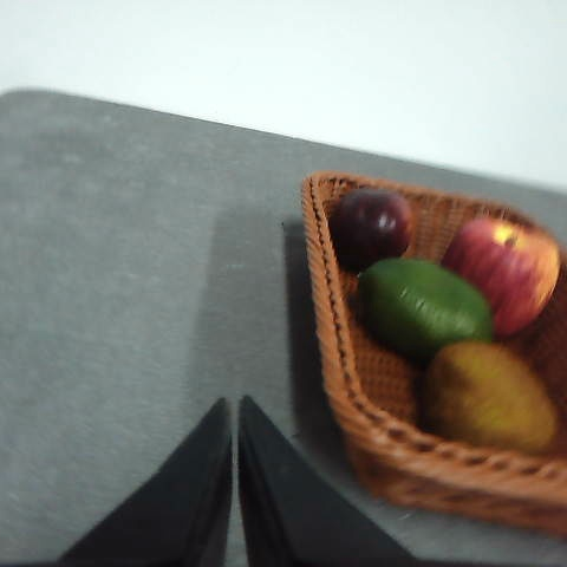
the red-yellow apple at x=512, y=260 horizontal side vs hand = right
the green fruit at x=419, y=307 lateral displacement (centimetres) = 10.4 right
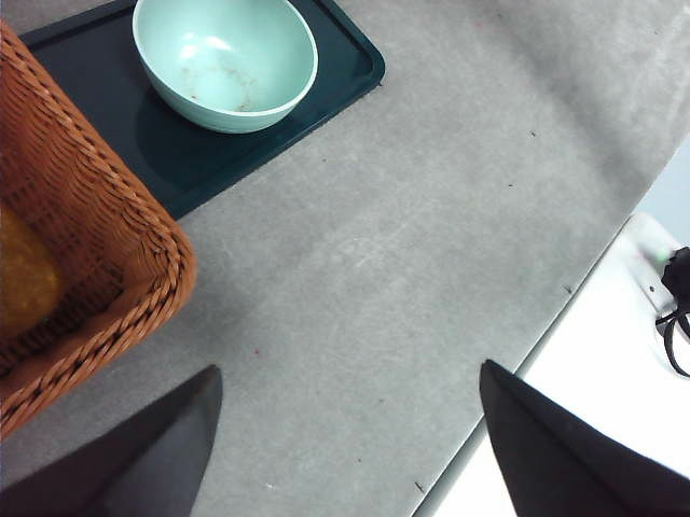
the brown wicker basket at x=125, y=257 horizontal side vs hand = left
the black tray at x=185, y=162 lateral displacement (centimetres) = 12.0 left
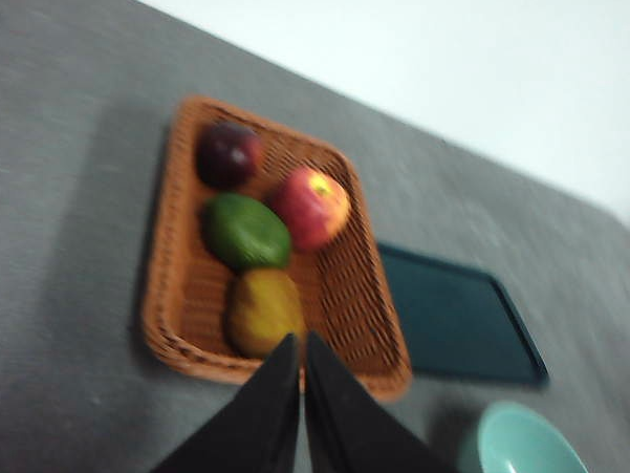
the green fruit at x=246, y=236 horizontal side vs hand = left
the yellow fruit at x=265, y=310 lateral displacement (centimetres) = 2.7 left
